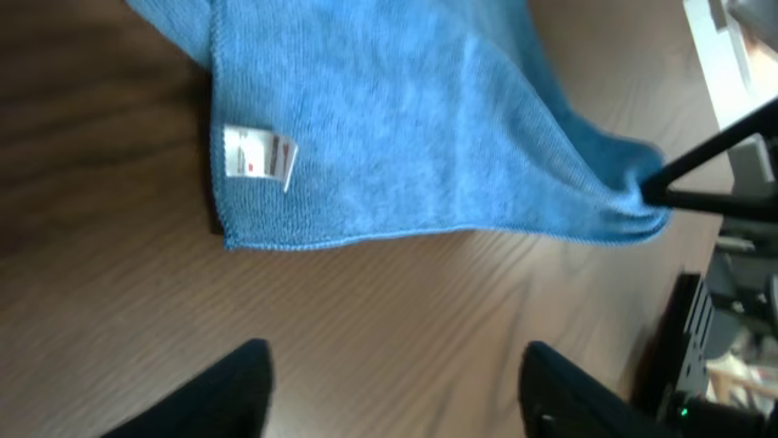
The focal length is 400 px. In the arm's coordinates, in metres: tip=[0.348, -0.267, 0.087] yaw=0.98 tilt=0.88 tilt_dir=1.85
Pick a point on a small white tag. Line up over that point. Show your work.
Small white tag: at (260, 152)
Going straight down, the gripper lands at: (251, 327)
Error right in the picture ≈ -0.006 m, after correcting for the viewing angle (in raw pixels, the point is right of the landing spot)
Error up in the picture ≈ 0.074 m
Picture right, in the arm's axes = (cos(yaw), sin(yaw)) = (cos(0.98), sin(0.98)) = (0.557, 0.830)
Picture up, in the arm's axes = (-sin(yaw), cos(yaw)) = (-0.830, 0.557)
Move = error right * picture right + error up * picture up = -0.006 * (0.557, 0.830) + 0.074 * (-0.830, 0.557) = (-0.065, 0.036) m
Goal = tip + move = (0.348, -0.267) + (-0.065, 0.036) = (0.283, -0.231) m
Length of the move = sqrt((-0.065)^2 + 0.036^2) = 0.074 m
Lined up before moving (within 0.02 m)? 0.074 >= 0.02, so no
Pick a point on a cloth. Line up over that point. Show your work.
Cloth: at (406, 86)
Going straight down, the gripper lands at: (251, 327)
Error right in the picture ≈ 0.077 m
Error up in the picture ≈ 0.133 m
Picture right, in the arm's axes = (cos(yaw), sin(yaw)) = (cos(0.98), sin(0.98)) = (0.557, 0.830)
Picture up, in the arm's axes = (-sin(yaw), cos(yaw)) = (-0.830, 0.557)
Move = error right * picture right + error up * picture up = 0.077 * (0.557, 0.830) + 0.133 * (-0.830, 0.557) = (-0.068, 0.138) m
Goal = tip + move = (0.348, -0.267) + (-0.068, 0.138) = (0.280, -0.129) m
Length of the move = sqrt((-0.068)^2 + 0.138^2) = 0.154 m
Lined up before moving (within 0.02 m)? 0.154 >= 0.02, so no
